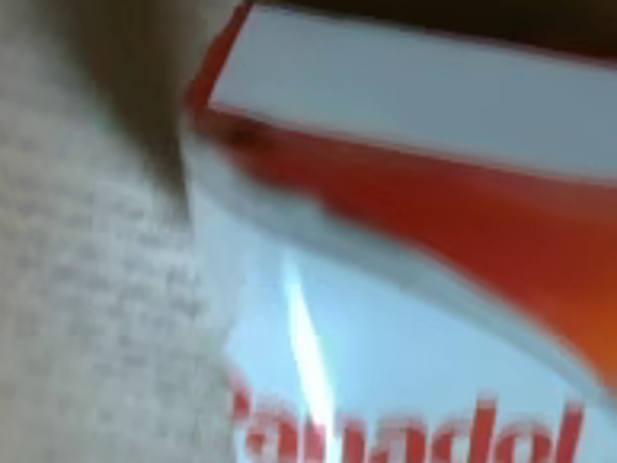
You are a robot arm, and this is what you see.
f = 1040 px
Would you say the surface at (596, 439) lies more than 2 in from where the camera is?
yes
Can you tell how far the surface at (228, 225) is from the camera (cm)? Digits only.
8.9
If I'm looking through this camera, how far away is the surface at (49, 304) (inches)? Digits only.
5.5
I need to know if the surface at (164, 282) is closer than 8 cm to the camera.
no
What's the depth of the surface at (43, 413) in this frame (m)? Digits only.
0.149
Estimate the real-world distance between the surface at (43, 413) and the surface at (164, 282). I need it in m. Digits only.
0.029
